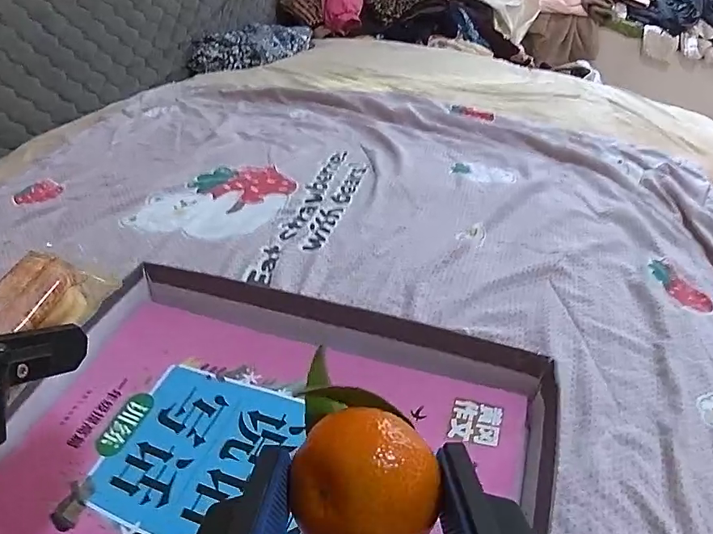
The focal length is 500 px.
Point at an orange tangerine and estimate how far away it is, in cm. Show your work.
Position in the image: (365, 485)
Endpoints: (297, 450), (441, 475)
Size in pixels = sqrt((441 - 297)^2 + (475 - 450)^2) = 146 px
True size: about 3.2 cm
Distance from the camera = focal length * true size / size in pixels = 500 * 3.2 / 146 = 11.0 cm
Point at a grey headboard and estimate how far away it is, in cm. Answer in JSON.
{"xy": [6, 9], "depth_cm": 55.9}
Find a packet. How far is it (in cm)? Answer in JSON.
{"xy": [26, 296], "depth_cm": 16.1}
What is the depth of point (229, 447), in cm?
26.4
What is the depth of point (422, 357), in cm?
31.5
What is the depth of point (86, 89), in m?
0.804
